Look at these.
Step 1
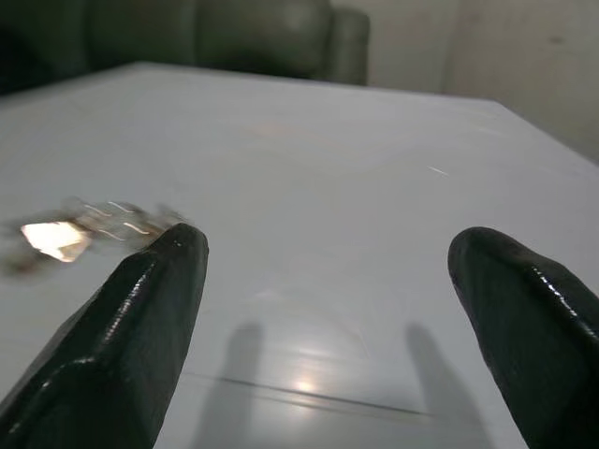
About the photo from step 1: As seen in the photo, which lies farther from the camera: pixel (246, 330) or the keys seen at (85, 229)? keys seen at (85, 229)
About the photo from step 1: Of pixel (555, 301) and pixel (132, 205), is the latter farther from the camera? Yes
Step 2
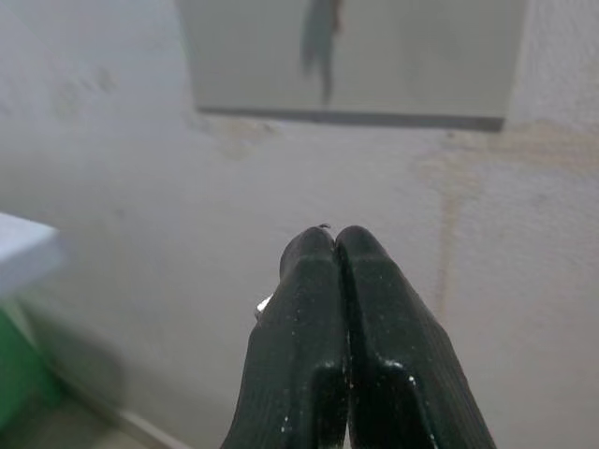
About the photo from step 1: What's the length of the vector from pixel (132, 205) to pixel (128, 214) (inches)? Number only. 0.6
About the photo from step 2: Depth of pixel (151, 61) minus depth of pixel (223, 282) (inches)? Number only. -3.8
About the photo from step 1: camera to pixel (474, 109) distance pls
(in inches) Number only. 31.0
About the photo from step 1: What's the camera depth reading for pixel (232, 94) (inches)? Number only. 29.7
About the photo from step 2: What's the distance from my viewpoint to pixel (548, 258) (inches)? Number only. 10.4
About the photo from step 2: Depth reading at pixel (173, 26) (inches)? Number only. 13.5
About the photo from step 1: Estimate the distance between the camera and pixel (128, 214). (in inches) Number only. 10.9
